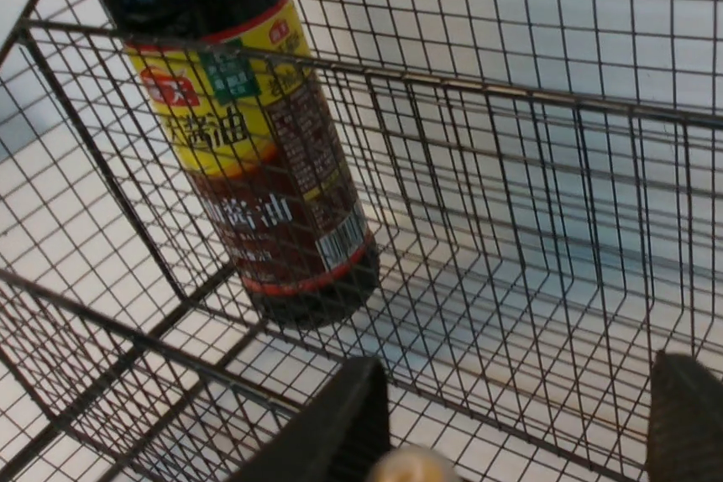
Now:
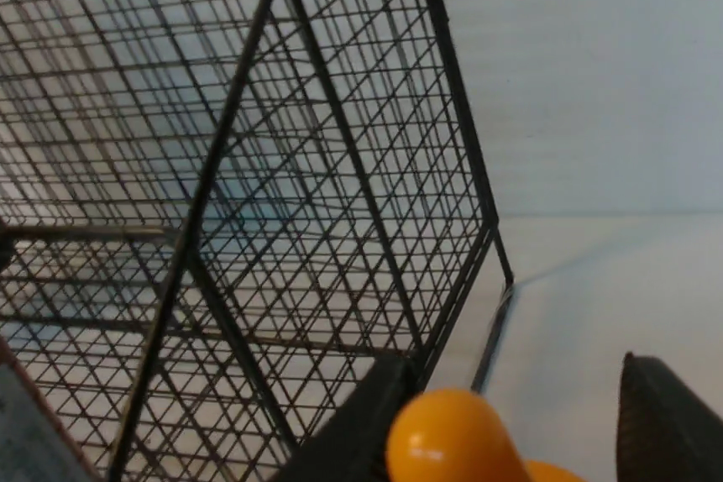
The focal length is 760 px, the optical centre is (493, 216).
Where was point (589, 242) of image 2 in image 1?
out of view
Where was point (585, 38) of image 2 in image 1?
out of view
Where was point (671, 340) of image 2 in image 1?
out of view
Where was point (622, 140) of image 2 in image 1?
out of view
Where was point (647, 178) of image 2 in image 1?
out of view
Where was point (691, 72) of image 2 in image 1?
out of view
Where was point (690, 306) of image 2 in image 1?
out of view
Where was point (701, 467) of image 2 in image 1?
on the gripper
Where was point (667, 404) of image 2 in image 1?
on the gripper
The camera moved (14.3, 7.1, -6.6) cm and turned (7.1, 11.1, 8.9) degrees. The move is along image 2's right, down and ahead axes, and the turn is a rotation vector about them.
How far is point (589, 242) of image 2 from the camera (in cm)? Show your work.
Same point in image 1: out of view, so can't triangulate
Depth: about 41.4 cm
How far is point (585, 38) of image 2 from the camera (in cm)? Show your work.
Same point in image 1: out of view, so can't triangulate
Depth: about 36.3 cm
